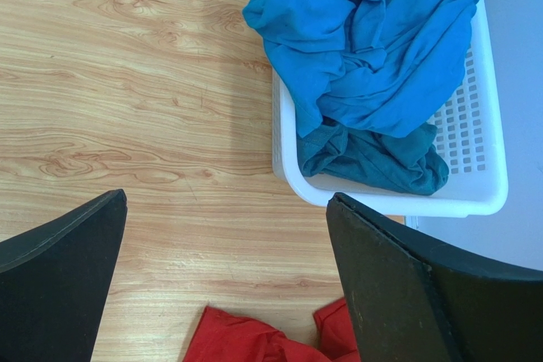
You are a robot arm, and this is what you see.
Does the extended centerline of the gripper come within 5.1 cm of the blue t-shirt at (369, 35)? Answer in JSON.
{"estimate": false}
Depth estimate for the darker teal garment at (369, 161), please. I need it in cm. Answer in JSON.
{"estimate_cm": 35.8}
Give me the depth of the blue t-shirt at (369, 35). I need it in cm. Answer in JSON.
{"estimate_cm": 29.9}
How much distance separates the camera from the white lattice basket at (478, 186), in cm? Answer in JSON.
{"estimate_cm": 38.4}
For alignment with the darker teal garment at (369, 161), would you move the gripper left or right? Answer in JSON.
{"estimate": "right"}
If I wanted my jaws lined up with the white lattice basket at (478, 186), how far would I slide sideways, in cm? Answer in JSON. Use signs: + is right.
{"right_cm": 27.1}
